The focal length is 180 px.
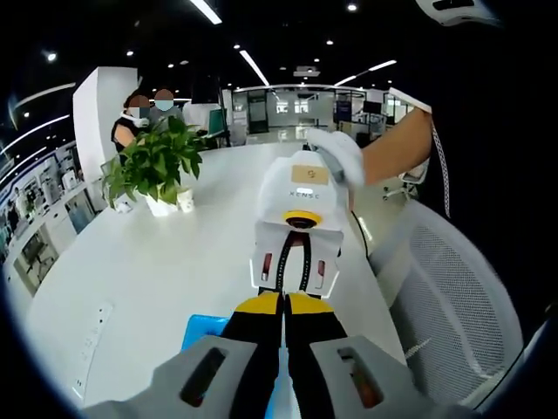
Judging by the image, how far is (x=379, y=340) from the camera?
20.7cm

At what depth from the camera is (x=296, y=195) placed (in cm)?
11.8

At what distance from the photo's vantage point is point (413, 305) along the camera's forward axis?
0.238 metres

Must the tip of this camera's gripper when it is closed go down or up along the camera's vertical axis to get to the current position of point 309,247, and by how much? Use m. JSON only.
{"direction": "up", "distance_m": 0.024}

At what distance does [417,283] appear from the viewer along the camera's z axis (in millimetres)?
254

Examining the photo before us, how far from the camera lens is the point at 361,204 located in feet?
6.640

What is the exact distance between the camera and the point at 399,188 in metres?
2.283

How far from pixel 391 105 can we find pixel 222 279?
19.956 ft

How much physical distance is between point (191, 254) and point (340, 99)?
6.255 m

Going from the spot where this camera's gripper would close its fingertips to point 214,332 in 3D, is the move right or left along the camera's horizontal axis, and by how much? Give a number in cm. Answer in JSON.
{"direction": "left", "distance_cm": 11.1}

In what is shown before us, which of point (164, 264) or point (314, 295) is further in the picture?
point (164, 264)

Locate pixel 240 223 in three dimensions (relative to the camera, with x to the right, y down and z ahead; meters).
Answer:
(-0.120, 0.039, 0.515)

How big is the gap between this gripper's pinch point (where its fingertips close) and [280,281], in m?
0.048

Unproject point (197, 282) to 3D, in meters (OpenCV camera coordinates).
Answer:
(-0.176, 0.149, 0.332)

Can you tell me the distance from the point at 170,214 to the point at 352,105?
20.446ft

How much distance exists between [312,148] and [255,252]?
109 mm

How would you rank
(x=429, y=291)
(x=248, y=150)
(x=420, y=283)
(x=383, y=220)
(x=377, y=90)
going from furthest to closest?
1. (x=377, y=90)
2. (x=383, y=220)
3. (x=248, y=150)
4. (x=420, y=283)
5. (x=429, y=291)

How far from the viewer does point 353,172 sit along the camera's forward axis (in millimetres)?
128

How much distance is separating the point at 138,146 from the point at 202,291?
1.608 ft

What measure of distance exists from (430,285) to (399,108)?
222.47 inches

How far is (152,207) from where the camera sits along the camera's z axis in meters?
0.553

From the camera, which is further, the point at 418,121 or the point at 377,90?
the point at 377,90

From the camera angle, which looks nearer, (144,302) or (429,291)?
(429,291)

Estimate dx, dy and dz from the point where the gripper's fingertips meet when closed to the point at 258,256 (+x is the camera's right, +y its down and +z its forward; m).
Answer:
(-0.026, -0.014, 0.057)

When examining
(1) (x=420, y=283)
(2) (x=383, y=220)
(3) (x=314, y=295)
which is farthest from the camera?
(2) (x=383, y=220)

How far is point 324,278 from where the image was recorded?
0.160 m

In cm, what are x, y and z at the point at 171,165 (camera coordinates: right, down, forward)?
(-34.4, -13.9, 48.5)
